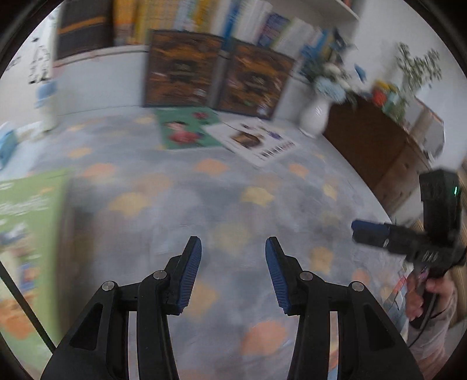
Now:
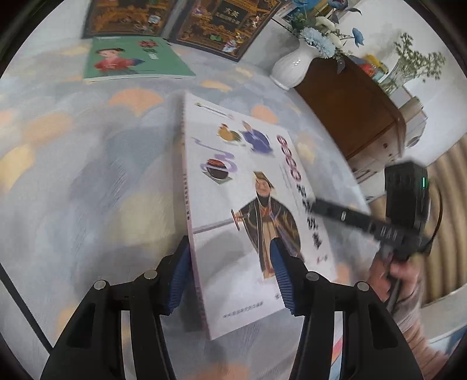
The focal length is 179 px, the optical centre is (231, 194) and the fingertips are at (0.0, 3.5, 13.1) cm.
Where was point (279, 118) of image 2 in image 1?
[309, 169]
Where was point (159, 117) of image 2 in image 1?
[228, 178]
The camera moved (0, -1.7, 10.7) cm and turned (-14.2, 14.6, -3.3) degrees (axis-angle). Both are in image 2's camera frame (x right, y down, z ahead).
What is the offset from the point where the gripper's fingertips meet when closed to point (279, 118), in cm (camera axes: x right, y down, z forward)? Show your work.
Same point in image 1: (309, 169)
Lens distortion: too large to triangulate
Depth by eye ≈ 29.1 cm
Right of the camera ≈ 8.5 cm
Down from the camera ≈ -13.5 cm
From the fingertips = (right, down, depth) − fingertips = (8.5, -13.5, 29.1) − (0.0, 3.5, 13.1) = (8.5, -17.0, 16.0) cm
Is that point where the fingertips would close? no
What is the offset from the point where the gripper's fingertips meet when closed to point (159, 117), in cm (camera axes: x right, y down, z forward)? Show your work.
Same point in image 1: (228, 178)
Lens distortion: too large to triangulate
Depth by eye ≈ 15.6 cm
Right of the camera ≈ -7.2 cm
Down from the camera ≈ -7.7 cm
From the fingertips = (right, down, depth) − fingertips = (-7.2, -7.7, 15.6) − (0.0, 3.5, 13.1) = (-7.2, -11.2, 2.5) cm
Is that point where the fingertips would close? no
